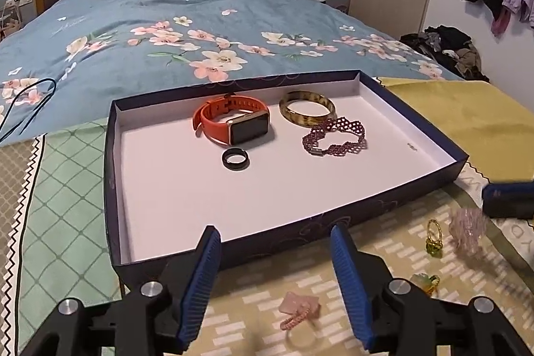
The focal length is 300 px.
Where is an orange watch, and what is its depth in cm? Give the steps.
Pixel: (251, 126)
Edges: (194, 114), (268, 124)
Apparent span = √((268 − 194)² + (124 − 114)²) = 75 px
Physical span ≈ 7.3 cm
Distance = focal length × physical span / apparent span = 300 × 7.3 / 75 = 29.2 cm
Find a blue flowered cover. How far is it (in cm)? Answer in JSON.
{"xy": [193, 22], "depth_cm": 83.8}
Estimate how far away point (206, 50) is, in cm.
60.0
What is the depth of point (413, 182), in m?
0.208
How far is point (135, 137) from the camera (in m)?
0.265
